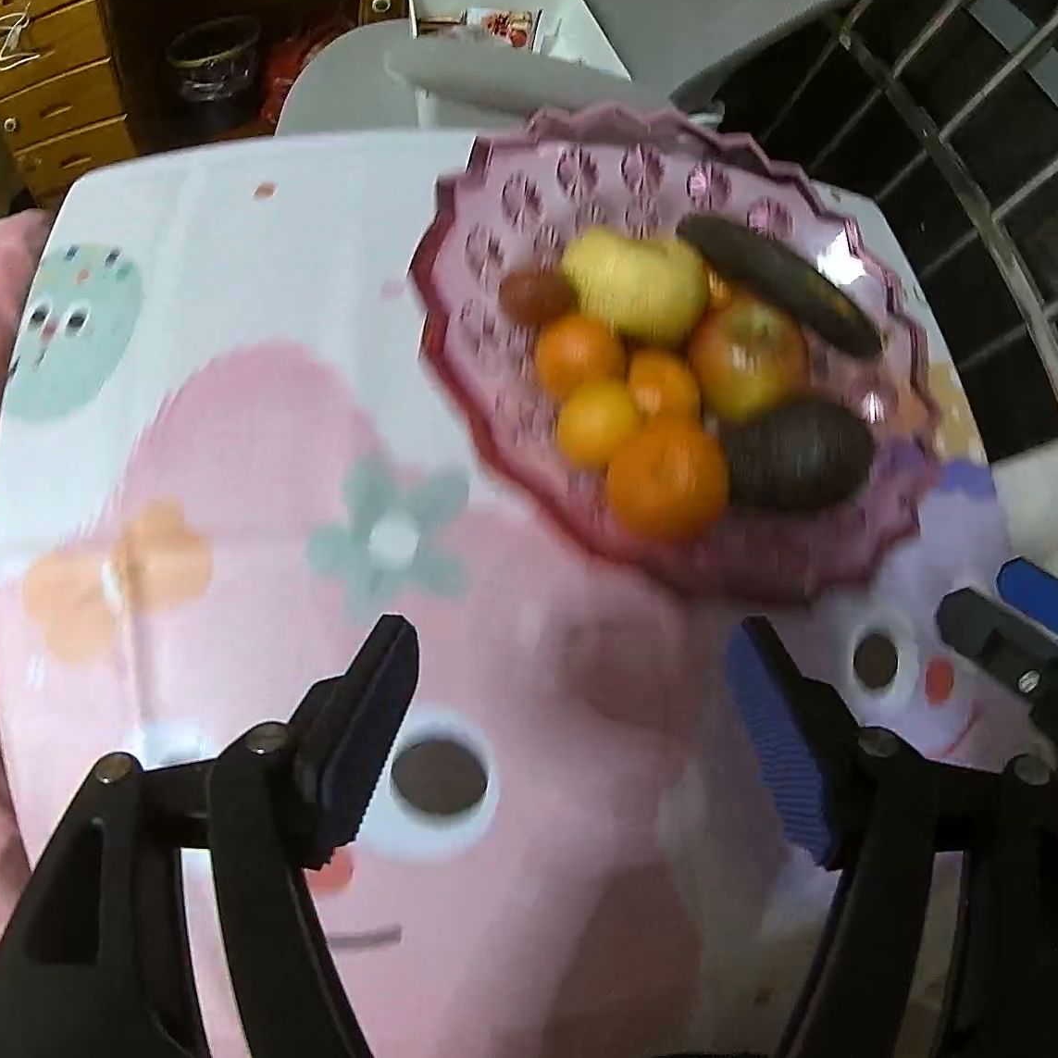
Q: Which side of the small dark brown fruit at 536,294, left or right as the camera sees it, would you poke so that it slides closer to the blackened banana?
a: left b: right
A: a
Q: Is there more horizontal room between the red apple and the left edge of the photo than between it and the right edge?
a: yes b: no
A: a
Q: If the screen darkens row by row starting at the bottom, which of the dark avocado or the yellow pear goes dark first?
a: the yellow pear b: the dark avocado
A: b
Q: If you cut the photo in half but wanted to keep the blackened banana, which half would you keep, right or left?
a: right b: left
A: a
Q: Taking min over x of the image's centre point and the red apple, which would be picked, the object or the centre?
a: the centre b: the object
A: a
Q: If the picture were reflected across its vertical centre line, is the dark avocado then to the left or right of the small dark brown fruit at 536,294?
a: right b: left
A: b
